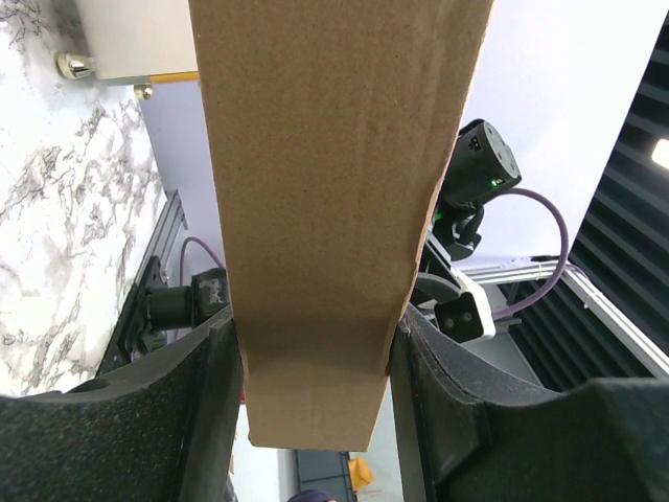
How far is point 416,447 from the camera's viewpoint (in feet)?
0.315

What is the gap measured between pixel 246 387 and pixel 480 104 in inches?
31.43

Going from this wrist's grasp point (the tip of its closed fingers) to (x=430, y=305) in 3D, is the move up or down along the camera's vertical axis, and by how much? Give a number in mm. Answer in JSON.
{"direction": "down", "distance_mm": 26}

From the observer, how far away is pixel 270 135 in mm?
85

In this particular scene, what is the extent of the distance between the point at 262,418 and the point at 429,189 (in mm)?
113

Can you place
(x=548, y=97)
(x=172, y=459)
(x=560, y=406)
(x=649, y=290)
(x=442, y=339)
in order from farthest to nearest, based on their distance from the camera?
(x=649, y=290) → (x=548, y=97) → (x=442, y=339) → (x=172, y=459) → (x=560, y=406)

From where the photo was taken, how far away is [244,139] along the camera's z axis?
0.085 m

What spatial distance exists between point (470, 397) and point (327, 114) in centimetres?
5.8

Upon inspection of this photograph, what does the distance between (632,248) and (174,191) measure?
8.206ft

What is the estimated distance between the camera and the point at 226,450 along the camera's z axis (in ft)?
0.366

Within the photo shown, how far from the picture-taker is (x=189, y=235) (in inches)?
34.56

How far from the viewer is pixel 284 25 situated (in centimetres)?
7.2

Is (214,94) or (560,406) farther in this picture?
(214,94)

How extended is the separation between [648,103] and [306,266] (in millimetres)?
2675

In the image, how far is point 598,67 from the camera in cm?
77.0

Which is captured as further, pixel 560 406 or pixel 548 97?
pixel 548 97

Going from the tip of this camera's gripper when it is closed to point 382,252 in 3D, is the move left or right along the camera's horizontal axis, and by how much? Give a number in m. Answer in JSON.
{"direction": "right", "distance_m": 0.018}

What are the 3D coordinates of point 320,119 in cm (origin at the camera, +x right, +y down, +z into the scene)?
(-0.4, -2.8, 8.3)

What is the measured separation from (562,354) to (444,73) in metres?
3.166

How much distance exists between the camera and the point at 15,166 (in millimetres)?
337

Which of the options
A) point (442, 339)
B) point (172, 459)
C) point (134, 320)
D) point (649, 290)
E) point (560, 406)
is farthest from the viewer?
point (649, 290)

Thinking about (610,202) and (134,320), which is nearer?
(134,320)

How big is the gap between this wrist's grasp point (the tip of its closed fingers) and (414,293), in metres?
0.202

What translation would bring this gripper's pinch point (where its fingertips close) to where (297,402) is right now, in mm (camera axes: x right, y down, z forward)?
(-8, 35, 2)

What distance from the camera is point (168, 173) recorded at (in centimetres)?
79.1

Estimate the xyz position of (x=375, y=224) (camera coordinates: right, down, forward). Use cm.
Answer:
(0.9, -0.8, 9.9)

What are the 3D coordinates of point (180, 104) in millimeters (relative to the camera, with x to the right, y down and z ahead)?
(-279, -269, 719)
